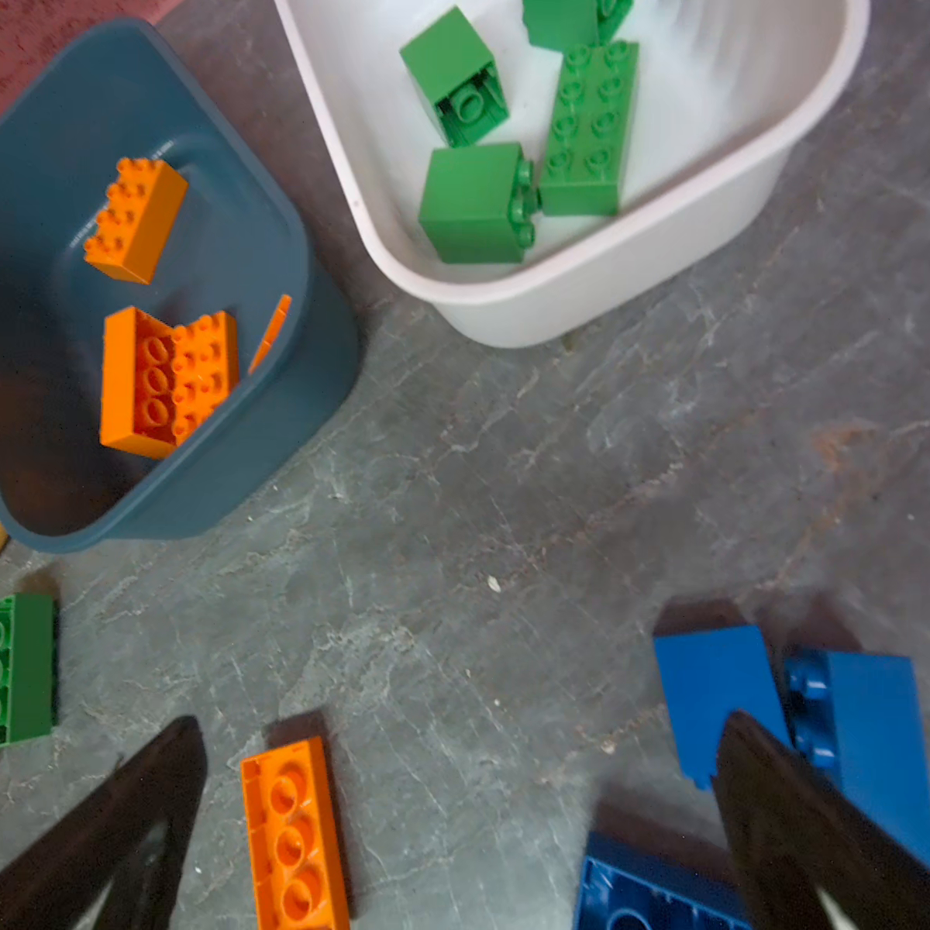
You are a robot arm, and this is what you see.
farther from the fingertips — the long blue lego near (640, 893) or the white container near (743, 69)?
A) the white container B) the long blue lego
A
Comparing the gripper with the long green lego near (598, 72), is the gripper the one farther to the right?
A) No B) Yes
A
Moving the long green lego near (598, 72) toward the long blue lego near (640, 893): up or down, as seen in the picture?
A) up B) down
B
